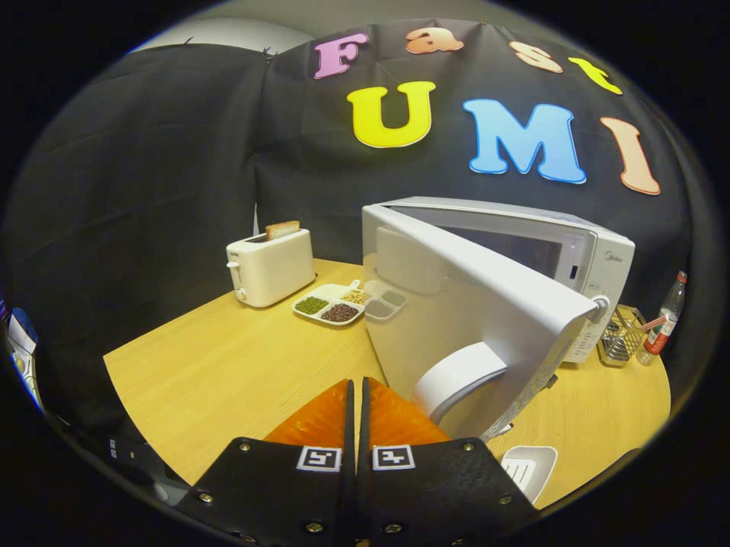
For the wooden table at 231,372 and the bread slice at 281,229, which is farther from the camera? Looks like the bread slice.
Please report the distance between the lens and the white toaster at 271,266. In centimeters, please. Roughly 51.4 centimeters.
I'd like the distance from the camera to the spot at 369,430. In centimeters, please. 8.6 centimeters, roughly.
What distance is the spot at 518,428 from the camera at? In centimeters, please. 20.0 centimeters from the camera.
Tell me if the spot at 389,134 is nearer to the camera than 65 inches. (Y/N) Y
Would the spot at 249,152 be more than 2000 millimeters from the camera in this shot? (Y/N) N
